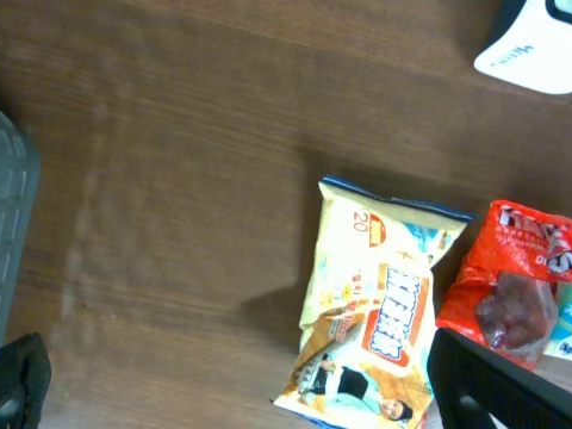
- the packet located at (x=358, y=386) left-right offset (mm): right 94
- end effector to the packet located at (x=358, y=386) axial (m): 0.15
